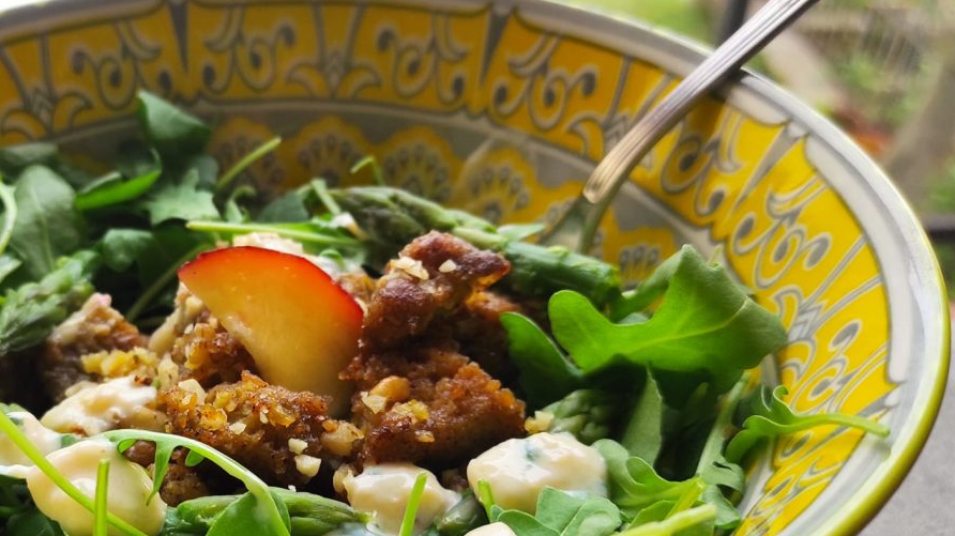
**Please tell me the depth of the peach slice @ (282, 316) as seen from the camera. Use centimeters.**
Maybe 25.2 cm.

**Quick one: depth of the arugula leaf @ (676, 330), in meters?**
0.237 m, roughly.

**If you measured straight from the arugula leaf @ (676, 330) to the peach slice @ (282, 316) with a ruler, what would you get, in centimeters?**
About 5.8 cm apart.

